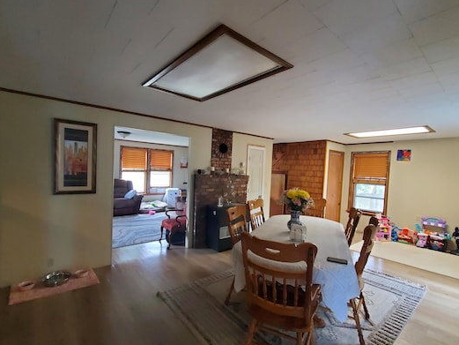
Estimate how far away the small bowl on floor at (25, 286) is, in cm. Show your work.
Edge pixels: (17, 287), (34, 283)
Physical span ≈ 21.3 cm
Apparent span = sqrt((34 - 17)^2 + (287 - 283)^2) = 17 px
Focal length ≈ 220 px
Depth = focal length * physical span / apparent span = 220 * 21.3 / 17 = 275.6 cm
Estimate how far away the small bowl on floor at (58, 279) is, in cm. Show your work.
Edge pixels: (42, 281), (71, 275)
Physical span ≈ 37.7 cm
Apparent span = sqrt((71 - 42)^2 + (281 - 275)^2) = 30 px
Depth = focal length * physical span / apparent span = 220 * 37.7 / 30 = 276.5 cm
